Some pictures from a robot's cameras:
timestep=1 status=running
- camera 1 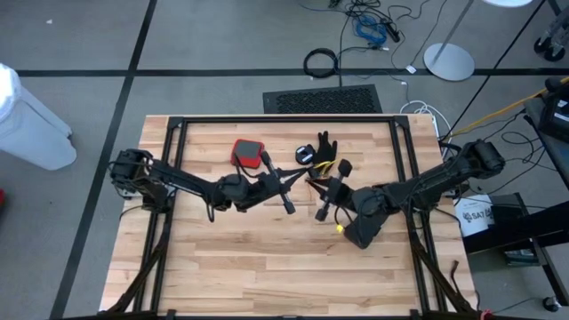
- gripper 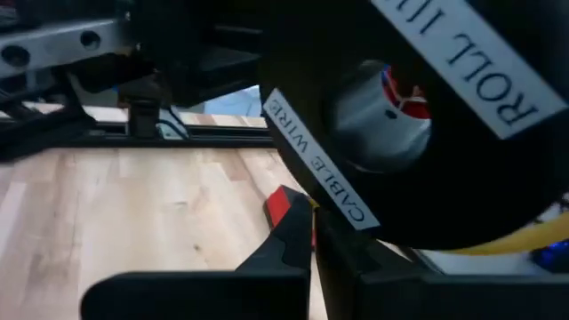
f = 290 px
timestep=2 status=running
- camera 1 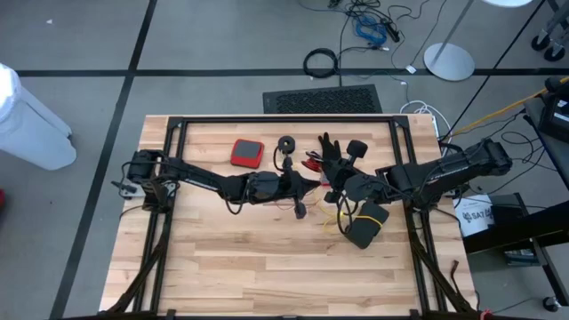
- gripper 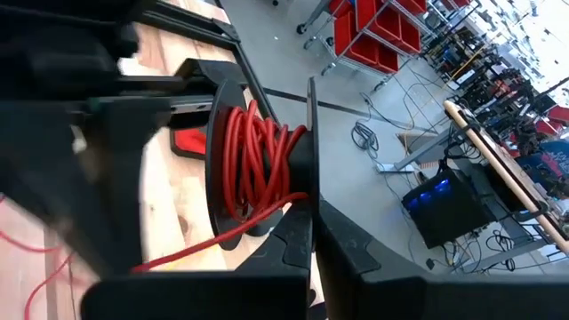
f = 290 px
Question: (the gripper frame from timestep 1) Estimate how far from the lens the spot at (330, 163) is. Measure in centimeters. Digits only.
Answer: 9.0

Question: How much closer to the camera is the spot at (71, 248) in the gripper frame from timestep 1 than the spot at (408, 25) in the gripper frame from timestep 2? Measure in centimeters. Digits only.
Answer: 285.4

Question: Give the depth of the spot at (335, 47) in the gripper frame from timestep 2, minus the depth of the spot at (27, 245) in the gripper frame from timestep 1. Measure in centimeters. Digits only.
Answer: 274.2

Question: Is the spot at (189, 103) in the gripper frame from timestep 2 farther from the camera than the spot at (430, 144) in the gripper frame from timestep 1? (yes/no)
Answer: yes

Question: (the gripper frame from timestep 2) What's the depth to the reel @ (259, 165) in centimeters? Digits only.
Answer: 10.5

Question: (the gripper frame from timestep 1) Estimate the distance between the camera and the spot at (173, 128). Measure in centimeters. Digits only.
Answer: 59.5

